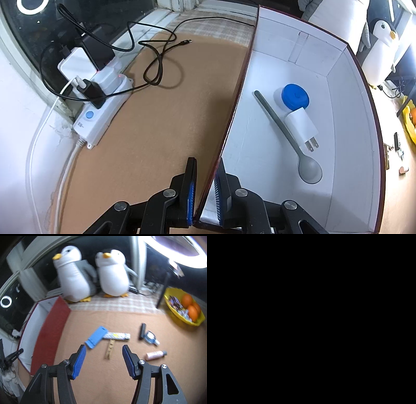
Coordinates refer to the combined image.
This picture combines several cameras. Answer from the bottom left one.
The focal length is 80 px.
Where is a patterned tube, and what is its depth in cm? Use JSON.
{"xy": [117, 337], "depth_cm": 23.9}
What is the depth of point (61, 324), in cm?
29.5
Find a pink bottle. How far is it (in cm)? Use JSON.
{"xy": [155, 355], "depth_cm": 17.9}
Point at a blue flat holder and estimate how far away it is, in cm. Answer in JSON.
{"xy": [96, 337], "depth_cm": 25.2}
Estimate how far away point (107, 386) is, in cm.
18.0
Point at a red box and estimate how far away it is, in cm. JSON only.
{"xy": [48, 331], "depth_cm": 22.3}
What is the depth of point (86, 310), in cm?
33.3
